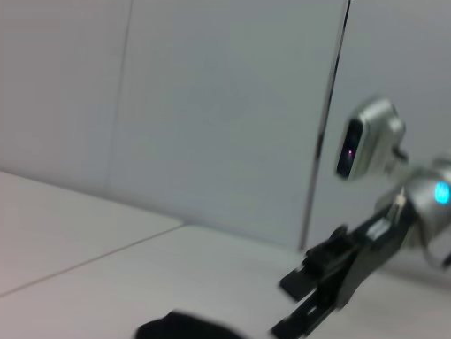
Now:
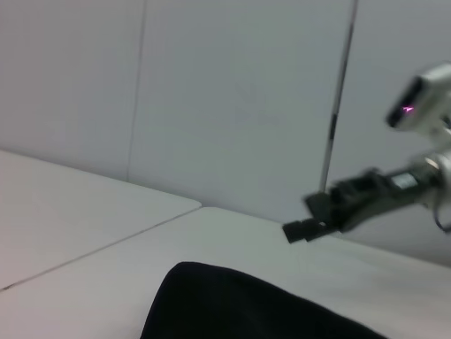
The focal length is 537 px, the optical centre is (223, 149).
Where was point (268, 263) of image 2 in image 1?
[250, 286]
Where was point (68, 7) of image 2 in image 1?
[50, 18]
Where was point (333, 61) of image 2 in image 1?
[321, 78]
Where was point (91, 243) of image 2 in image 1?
[61, 262]
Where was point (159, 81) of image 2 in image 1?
[142, 95]
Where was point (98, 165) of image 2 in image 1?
[76, 180]
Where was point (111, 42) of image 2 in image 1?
[94, 55]
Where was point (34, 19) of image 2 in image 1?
[14, 29]
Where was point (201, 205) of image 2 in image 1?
[182, 223]
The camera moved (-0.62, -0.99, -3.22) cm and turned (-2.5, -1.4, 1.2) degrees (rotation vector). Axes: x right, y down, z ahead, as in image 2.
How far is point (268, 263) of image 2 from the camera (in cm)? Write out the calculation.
Match in image 1: (250, 286)
Lens distortion: small
With the camera's turn undone = (250, 286) rotated by (2.5, 1.4, -1.2) degrees = (265, 261)
Disparity in x = 265 - 268 = -3 px, too small to triangulate
Depth by eye: about 71.5 cm
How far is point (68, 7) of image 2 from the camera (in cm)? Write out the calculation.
Match in image 1: (50, 18)
Lens distortion: small
With the camera's turn undone = (50, 18) rotated by (2.5, 1.4, -1.2) degrees = (60, -2)
Disparity in y = -2 - 7 = -9 px, too small to triangulate
Depth by eye: about 103.8 cm
